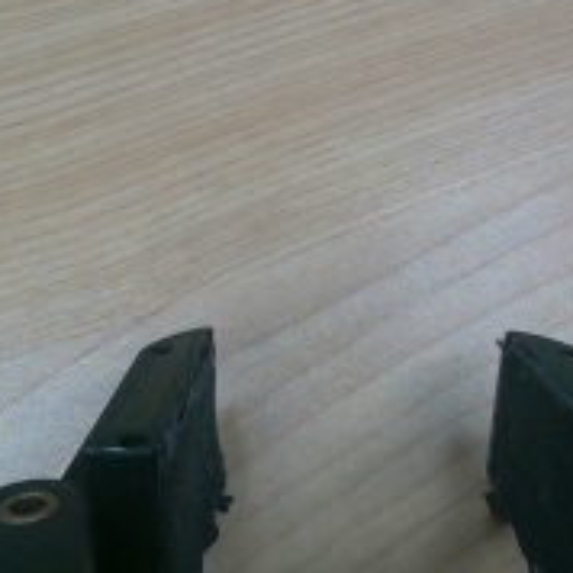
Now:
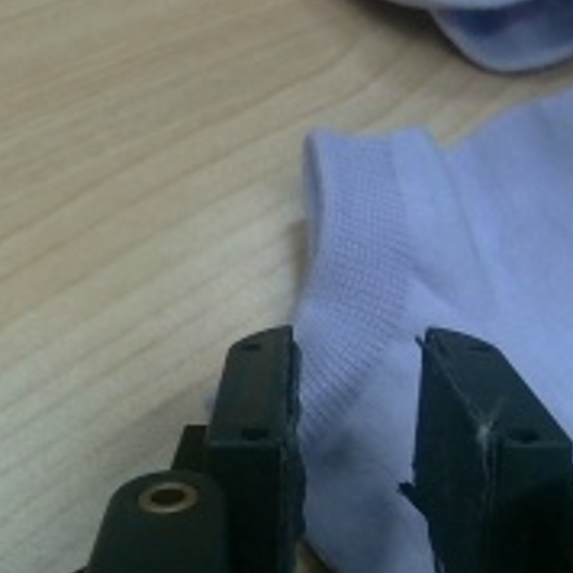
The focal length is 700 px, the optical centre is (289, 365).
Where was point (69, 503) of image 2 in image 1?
out of view
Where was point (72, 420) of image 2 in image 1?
out of view
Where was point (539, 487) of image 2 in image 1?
on the gripper
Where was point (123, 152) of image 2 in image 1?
out of view
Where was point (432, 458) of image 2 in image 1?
on the gripper
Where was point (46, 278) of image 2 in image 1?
out of view
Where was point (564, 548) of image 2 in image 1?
on the gripper
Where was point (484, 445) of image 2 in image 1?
on the gripper
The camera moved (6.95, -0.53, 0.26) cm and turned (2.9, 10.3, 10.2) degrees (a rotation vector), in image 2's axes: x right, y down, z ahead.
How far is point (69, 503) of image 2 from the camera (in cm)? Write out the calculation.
In image 1: out of view, so can't triangulate
Estimated depth ≈ 11.1 cm
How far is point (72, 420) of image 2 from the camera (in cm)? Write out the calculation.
In image 1: out of view, so can't triangulate
Estimated depth ≈ 11.8 cm
